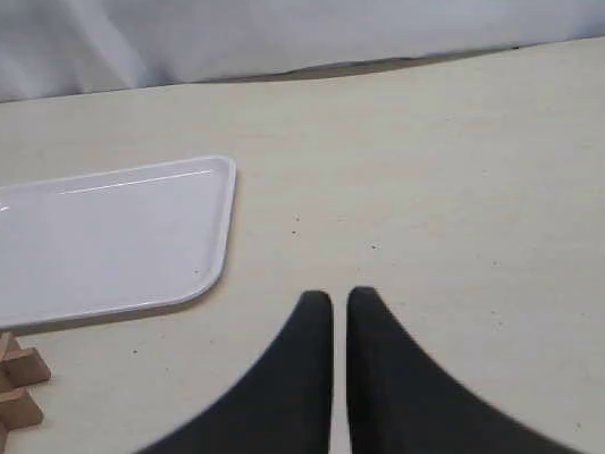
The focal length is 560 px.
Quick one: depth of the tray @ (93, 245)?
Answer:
About 47.0 centimeters from the camera.
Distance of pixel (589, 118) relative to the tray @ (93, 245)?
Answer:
Around 45.1 centimeters, point to point.
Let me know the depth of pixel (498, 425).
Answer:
Around 6.7 centimeters.
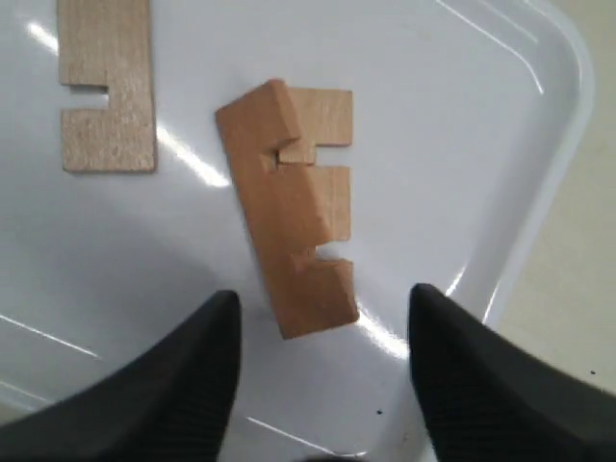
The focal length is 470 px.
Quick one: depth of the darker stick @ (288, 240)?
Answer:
About 15.1 centimeters from the camera.
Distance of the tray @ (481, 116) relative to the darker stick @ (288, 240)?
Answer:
Around 9.4 centimeters, point to point.
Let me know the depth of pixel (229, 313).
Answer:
Around 10.6 centimeters.
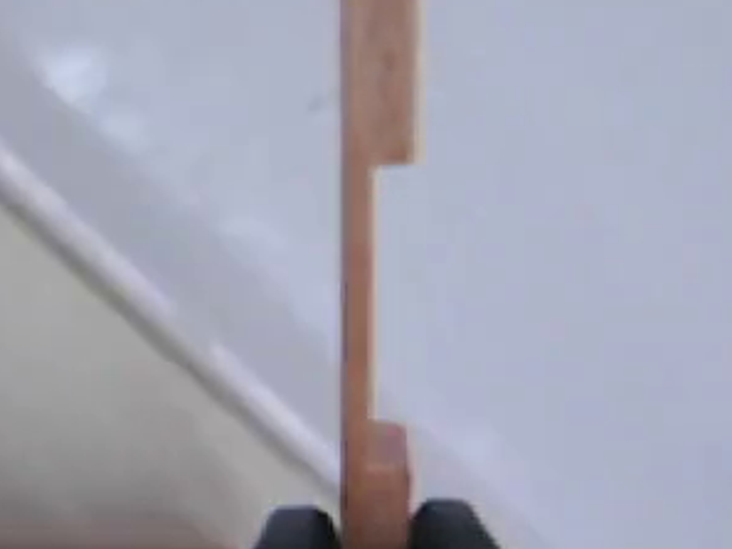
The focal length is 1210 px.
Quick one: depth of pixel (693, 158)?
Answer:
About 25.9 centimeters from the camera.
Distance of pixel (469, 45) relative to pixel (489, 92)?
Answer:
Around 1.0 centimeters, point to point.
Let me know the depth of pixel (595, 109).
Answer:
Around 25.5 centimeters.
